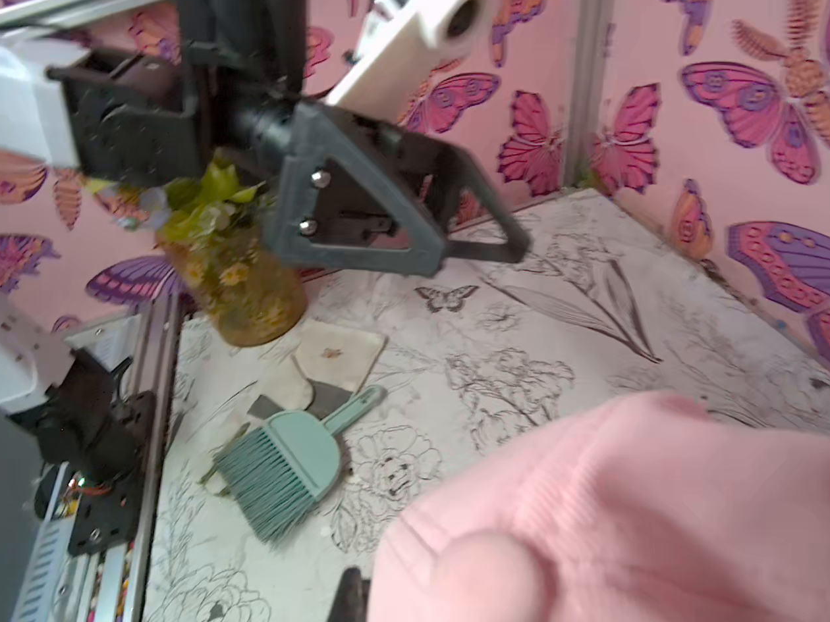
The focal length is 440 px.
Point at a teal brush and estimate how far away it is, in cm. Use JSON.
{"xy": [278, 467], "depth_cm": 47.0}
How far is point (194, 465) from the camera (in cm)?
51.6
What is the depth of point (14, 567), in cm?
47.4
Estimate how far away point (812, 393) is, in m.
0.43
